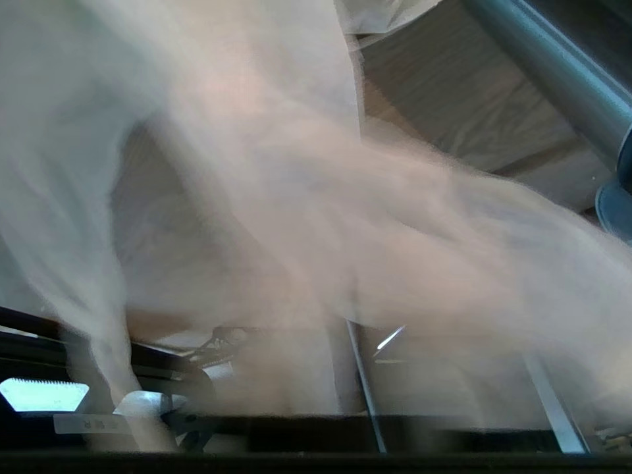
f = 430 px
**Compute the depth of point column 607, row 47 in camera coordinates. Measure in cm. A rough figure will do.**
31 centimetres

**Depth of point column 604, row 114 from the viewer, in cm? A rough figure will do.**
32 centimetres

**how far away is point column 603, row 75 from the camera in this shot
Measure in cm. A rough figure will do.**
31 centimetres

